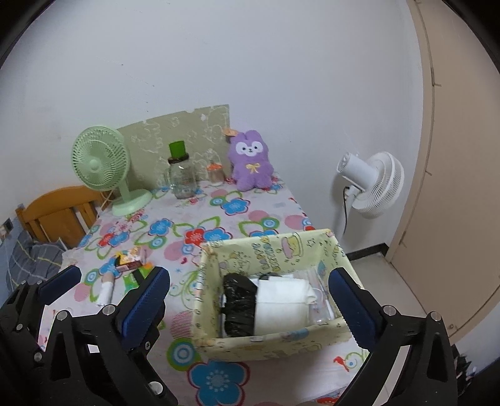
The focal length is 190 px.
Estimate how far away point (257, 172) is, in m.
0.608
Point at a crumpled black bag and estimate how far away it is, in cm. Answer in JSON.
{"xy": [239, 304], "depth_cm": 25.0}
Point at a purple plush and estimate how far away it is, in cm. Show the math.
Pixel: (250, 165)
Endpoints: (233, 164), (268, 157)
Apparent size = √((268 − 233)² + (164 − 157)²) = 36 px
True size ≈ 12.0 cm
Distance = focal length × true size ÷ apparent size = 190 × 12.0 ÷ 36 = 63.3 cm
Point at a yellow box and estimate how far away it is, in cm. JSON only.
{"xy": [269, 250], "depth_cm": 28.7}
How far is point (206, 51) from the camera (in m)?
0.482
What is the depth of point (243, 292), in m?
0.265
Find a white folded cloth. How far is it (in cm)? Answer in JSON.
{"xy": [284, 303], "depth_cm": 23.0}
